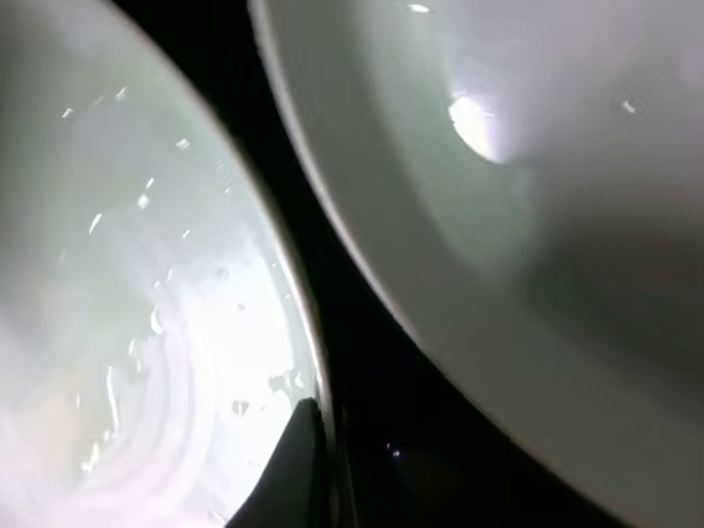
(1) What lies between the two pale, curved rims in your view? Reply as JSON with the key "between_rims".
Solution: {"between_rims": "a dark gap"}
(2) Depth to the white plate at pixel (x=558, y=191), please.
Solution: 8.1 cm
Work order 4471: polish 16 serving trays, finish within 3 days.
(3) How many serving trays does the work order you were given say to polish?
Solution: The work order says to polish 16 serving trays.
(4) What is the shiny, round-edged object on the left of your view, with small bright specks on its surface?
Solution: a white dish
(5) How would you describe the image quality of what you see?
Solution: The image is soft and somewhat blurry, with bright glare on the shiny surfaces.
